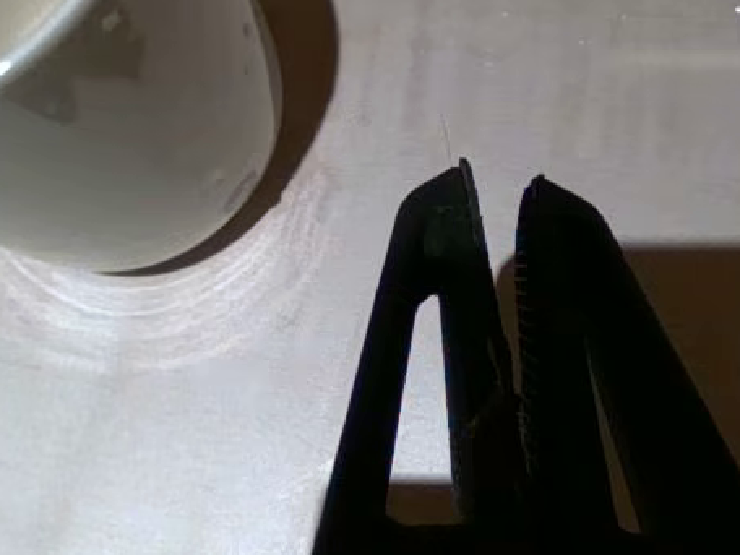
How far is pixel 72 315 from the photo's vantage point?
0.222m

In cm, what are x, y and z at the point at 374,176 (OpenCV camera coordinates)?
(0.1, -2.2, 21.8)

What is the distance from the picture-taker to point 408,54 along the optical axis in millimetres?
222

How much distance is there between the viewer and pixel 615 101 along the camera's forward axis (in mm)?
213

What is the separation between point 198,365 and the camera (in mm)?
215

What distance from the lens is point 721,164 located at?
20.6cm

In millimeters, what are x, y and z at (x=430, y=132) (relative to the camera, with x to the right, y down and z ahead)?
(13, -31, 218)

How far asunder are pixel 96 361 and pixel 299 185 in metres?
0.055

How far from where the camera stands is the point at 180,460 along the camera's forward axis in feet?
0.694

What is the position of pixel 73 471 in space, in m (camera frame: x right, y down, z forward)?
(-0.059, 0.039, 0.214)

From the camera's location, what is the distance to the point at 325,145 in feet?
0.724

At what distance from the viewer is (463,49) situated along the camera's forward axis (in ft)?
0.724

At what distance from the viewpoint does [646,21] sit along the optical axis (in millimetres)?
215
